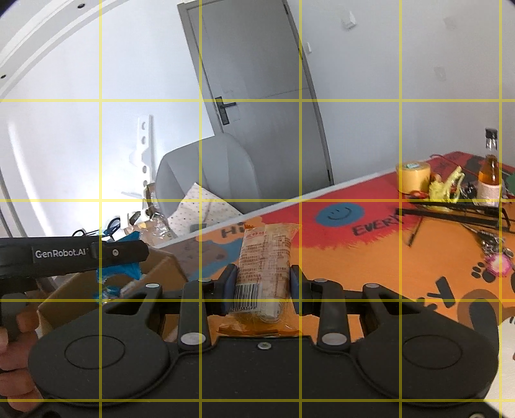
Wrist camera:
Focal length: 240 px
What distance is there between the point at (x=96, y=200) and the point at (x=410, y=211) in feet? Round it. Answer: 8 feet
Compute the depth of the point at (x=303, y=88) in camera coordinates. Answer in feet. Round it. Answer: 6 feet
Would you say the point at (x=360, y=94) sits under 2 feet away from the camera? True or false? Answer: false
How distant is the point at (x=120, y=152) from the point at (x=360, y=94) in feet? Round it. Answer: 6 feet
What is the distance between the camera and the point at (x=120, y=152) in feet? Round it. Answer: 6 feet
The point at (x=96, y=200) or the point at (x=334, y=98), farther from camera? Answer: the point at (x=96, y=200)
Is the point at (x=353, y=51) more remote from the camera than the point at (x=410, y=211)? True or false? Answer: true
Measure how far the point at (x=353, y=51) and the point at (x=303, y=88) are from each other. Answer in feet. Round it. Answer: 3 feet
